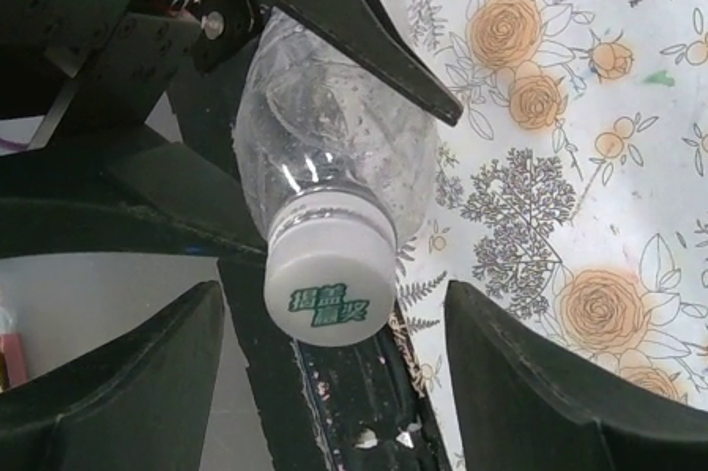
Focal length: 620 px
(1) To get the bottle to the label, which way does it have to go in the frame: down or up?
Solution: Down.
(2) is the white cap near (330, 270) down or up from the bottle in the photo? one word answer
Solution: Down.
(3) Does the white cap near (330, 270) have a width below 2 inches?
Solution: Yes.
